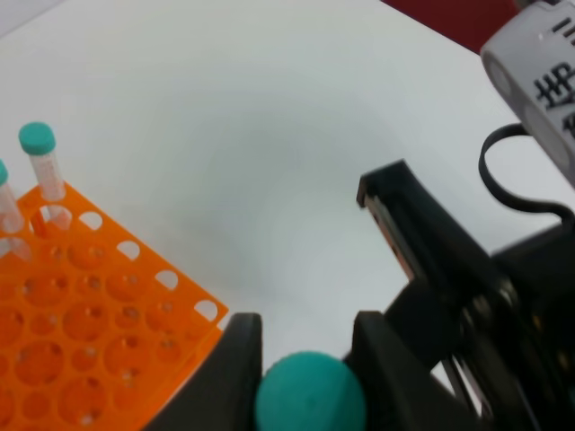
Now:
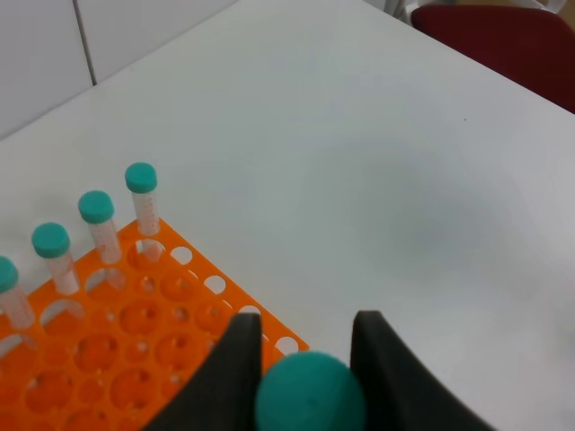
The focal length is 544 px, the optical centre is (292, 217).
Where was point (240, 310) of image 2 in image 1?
[156, 275]
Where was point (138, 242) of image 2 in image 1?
[43, 209]
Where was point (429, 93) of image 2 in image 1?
[355, 48]
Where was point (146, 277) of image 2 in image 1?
[55, 247]
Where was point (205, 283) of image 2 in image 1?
[117, 249]
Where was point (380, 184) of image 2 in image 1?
[305, 142]
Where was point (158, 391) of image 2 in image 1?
[70, 363]
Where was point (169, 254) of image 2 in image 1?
[77, 220]
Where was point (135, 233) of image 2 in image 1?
[38, 199]
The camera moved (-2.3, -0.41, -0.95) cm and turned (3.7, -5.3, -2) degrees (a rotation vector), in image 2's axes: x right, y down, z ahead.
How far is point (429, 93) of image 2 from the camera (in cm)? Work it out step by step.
In image 1: (355, 48)
Lens distortion: small
Corrected for the turn = (355, 48) rotated by (-3.7, 5.3, 2) degrees = (410, 87)
Parallax in x = 410 - 429 = -19 px
Pixels from centre = 410 - 292 = 118 px
Depth = (focal length × move right - pixels from centre × move ahead) / parallax = (544 × (-2.3) - 118 × (-0.95)) / (-19) = (-1251.2 - (-112.1)) / (-19) = -1139.1 / (-19) = 60.0 cm
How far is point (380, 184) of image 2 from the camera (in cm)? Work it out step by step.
In image 1: (305, 142)
Lens distortion: small
Corrected for the turn = (305, 142) rotated by (-3.7, 5.3, 2) degrees = (357, 179)
Parallax in x = 357 - 380 = -23 px
Pixels from centre = 357 - 292 = 65 px
Depth = (focal length × move right - pixels from centre × move ahead) / parallax = (544 × (-2.3) - 65 × (-0.95)) / (-23) = (-1251.2 - (-61.75)) / (-23) = -1189.45 / (-23) = 51.7 cm
